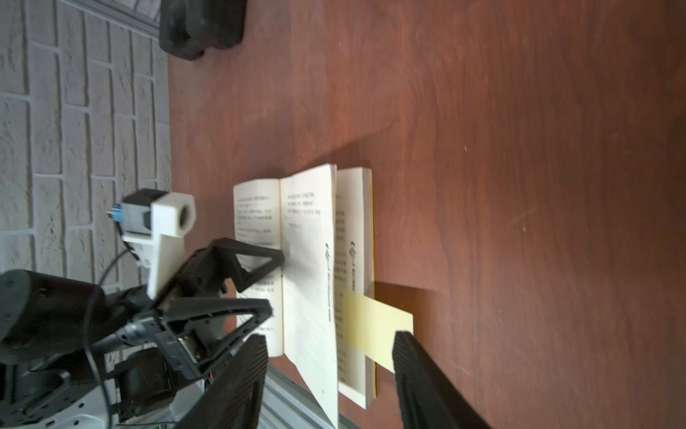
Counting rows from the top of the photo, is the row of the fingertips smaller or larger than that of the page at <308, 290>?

larger

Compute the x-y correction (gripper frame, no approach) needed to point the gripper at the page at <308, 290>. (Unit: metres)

left: 0.028 metres / down: 0.105 metres

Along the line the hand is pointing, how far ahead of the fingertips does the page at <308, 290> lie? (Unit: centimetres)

13.9 centimetres

